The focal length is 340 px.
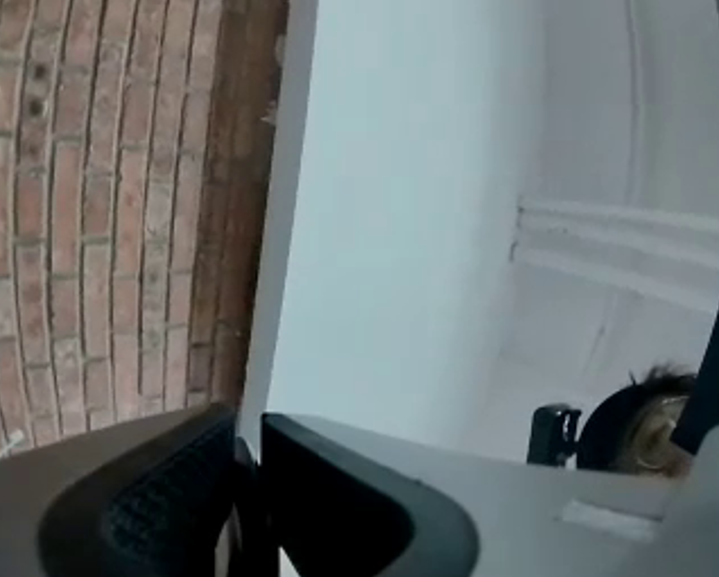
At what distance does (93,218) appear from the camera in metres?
0.46

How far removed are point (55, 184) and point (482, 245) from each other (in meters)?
1.39

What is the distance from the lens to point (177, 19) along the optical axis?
1.498 ft

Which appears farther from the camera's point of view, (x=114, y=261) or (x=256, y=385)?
(x=256, y=385)

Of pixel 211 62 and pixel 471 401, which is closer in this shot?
pixel 211 62

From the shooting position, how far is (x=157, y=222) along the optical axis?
55.9 cm

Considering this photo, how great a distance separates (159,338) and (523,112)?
1.67m

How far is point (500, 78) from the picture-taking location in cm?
120.4

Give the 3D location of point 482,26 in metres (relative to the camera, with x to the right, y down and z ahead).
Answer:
(0.491, -0.876, 1.031)

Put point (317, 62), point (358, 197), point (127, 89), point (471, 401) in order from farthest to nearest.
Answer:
point (471, 401) > point (358, 197) > point (317, 62) > point (127, 89)

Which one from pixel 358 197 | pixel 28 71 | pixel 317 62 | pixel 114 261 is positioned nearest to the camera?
pixel 28 71

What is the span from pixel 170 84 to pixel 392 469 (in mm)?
680

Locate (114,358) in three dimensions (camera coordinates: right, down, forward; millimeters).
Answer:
(-479, 159, 568)

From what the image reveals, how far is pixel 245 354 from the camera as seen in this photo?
2.700 ft

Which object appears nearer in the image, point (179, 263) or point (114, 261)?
point (114, 261)

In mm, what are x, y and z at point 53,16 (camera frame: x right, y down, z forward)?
(-459, -443, 294)

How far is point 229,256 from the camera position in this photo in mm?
707

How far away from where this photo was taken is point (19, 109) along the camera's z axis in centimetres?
31.0

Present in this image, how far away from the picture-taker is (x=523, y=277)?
1.84 meters

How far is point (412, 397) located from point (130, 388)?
97.1cm

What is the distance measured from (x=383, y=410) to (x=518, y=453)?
51.98 inches

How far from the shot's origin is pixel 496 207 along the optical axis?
141.0 cm

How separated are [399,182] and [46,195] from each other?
0.78 m
